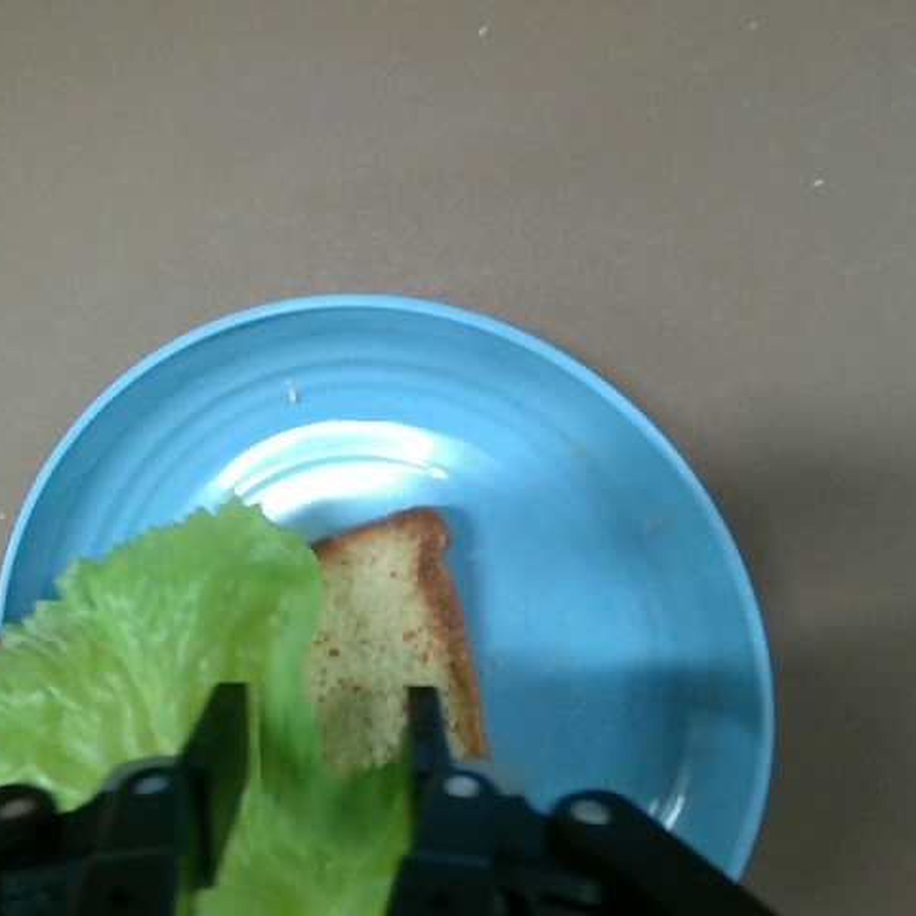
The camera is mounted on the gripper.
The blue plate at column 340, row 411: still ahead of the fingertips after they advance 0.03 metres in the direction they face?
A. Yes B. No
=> A
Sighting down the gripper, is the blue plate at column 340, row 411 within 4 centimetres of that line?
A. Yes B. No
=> B
